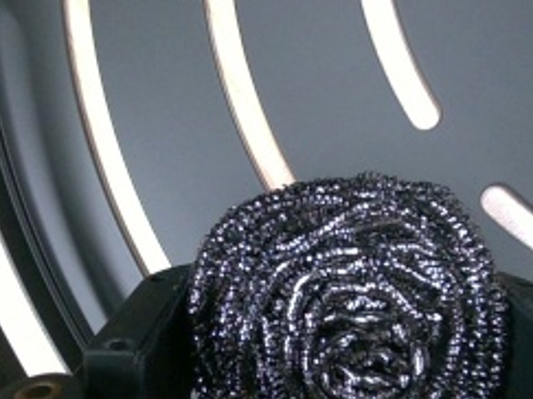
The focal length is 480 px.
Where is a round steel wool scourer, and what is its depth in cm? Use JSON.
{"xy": [347, 301], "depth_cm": 6.6}
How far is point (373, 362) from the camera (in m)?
0.067
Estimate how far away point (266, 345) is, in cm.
6.9
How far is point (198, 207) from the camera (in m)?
0.130
